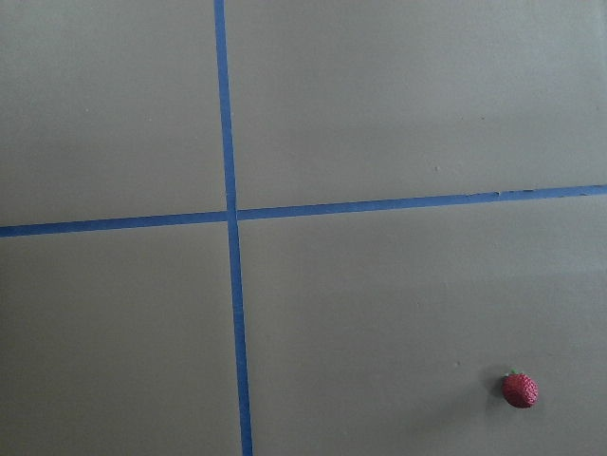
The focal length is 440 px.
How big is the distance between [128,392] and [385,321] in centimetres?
25.0

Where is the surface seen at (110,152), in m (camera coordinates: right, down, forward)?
(-0.188, -0.076, 0.429)

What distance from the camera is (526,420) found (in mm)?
424

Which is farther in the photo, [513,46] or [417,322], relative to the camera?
[513,46]

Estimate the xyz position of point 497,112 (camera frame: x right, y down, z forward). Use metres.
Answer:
(0.199, -0.121, 0.453)

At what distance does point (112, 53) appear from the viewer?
1.441ft

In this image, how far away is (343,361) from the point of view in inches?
16.60

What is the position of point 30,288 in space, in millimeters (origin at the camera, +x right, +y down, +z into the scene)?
(-257, 54, 414)

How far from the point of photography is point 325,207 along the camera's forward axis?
0.435 m

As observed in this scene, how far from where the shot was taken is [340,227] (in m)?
0.434

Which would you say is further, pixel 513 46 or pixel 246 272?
pixel 513 46

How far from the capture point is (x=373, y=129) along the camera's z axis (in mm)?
445

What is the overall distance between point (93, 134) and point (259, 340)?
0.257 meters

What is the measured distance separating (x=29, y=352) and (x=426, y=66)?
477 millimetres

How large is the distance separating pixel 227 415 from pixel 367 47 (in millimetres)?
387

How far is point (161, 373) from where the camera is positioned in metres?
0.412

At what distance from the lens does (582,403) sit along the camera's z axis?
427 mm

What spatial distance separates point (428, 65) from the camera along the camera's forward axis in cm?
45.5

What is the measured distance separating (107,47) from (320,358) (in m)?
0.371

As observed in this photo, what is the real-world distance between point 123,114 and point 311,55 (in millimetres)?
196
